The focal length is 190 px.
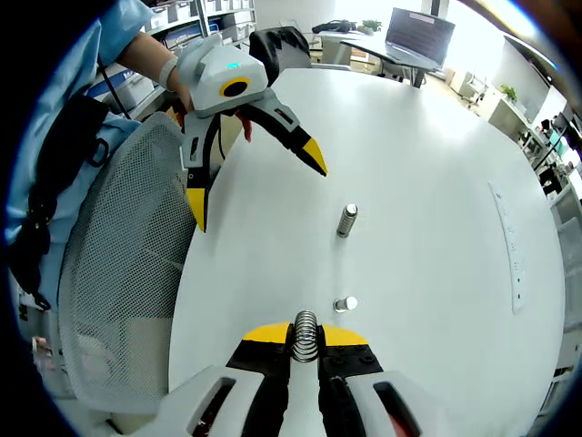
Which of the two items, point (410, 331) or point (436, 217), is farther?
point (436, 217)

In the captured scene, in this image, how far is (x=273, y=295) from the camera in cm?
21.6

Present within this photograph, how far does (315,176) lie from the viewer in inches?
11.15

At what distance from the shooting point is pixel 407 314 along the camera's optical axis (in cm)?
19.7

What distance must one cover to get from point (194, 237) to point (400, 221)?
0.296 metres

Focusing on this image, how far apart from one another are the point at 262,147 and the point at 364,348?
0.329 meters

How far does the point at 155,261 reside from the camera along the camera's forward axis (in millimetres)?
226

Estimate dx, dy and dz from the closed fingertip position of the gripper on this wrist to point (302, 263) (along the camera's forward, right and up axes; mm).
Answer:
(105, 0, 22)

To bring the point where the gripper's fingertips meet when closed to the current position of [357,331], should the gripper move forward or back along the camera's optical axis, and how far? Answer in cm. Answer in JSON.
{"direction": "forward", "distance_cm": 6.9}

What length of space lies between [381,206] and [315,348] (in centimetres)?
22.5

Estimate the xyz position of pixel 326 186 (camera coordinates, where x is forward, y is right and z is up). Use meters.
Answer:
(0.275, 0.040, 0.065)

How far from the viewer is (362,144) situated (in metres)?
0.313

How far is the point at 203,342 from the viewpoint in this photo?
19.1 cm

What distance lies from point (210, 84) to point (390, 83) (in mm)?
642

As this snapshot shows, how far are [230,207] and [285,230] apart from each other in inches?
3.55

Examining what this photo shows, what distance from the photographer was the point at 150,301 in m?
0.209

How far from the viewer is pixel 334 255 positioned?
23.3cm

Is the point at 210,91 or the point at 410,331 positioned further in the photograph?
the point at 410,331

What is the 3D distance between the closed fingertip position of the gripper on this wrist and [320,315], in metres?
0.089

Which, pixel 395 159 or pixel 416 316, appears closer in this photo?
pixel 416 316

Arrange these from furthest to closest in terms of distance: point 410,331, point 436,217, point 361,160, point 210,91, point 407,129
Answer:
point 407,129
point 361,160
point 436,217
point 410,331
point 210,91

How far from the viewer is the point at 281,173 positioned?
0.288 metres

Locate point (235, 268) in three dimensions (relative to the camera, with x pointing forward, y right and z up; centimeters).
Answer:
(23.0, -8.1, -4.7)

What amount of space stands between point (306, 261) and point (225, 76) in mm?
214

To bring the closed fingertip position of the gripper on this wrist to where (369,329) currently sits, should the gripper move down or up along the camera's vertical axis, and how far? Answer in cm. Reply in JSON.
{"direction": "down", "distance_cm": 5.3}

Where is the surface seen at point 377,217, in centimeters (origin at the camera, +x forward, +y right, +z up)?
(25.2, 10.9, 1.9)

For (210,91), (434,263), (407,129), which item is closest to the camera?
(210,91)
